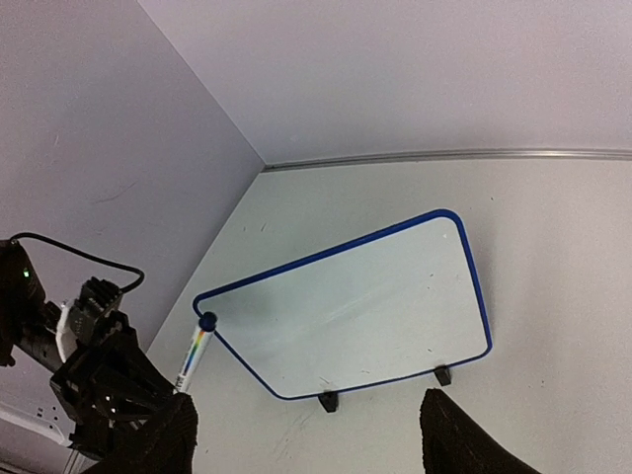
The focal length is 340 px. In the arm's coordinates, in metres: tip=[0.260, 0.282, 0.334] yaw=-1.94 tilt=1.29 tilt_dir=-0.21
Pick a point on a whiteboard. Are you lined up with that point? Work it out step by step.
Whiteboard: pixel (380, 308)
Going straight down, the gripper lands at: (454, 465)
Gap right in the picture ≈ -0.028 m
Gap up in the picture ≈ 0.158 m
Picture right, in the arm's axes = (cos(yaw), sin(yaw)) = (cos(-1.94), sin(-1.94)) = (-0.361, -0.933)
Picture up, in the arm's axes = (-sin(yaw), cos(yaw)) = (0.933, -0.361)
Move = gap right × picture right + gap up × picture up = -0.028 × (-0.361, -0.933) + 0.158 × (0.933, -0.361) = (0.158, -0.031) m
Target = tip + move = (0.260, 0.282) + (0.158, -0.031) = (0.418, 0.251) m
Length of the move = √(0.158² + (-0.031)²) = 0.161 m
Lined up (within 0.02 m)? 0.161 ≥ 0.02, so no
